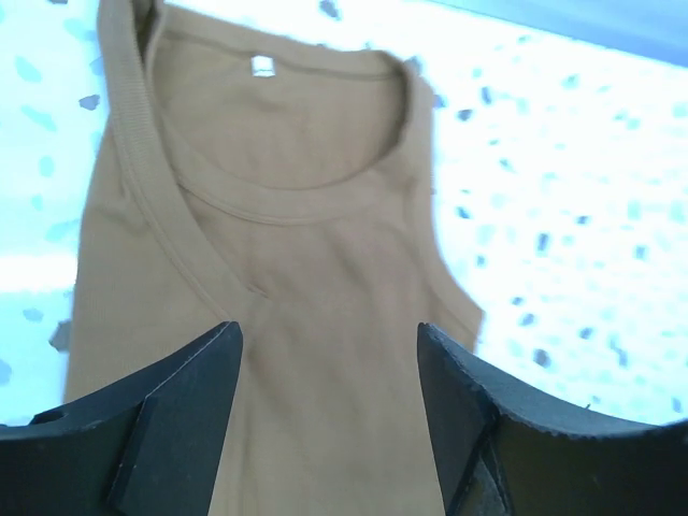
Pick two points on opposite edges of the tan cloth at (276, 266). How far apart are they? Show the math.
Actual size ≈ 25.5 cm
Endpoints: (79, 249), (454, 282)
Size in the image = √((454 − 79)² + (282 − 249)²) = 376 px
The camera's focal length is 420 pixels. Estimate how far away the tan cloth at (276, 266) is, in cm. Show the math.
Depth = focal length × actual size ÷ size in the image = 420 × 25.5 ÷ 376 = 28.5 cm
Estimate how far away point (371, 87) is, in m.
0.310
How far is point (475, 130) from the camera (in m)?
0.349
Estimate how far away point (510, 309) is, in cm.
35.6
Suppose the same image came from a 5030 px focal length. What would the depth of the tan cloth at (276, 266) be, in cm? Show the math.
Depth = focal length × actual size ÷ size in the image = 5030 × 25.5 ÷ 376 = 341.1 cm
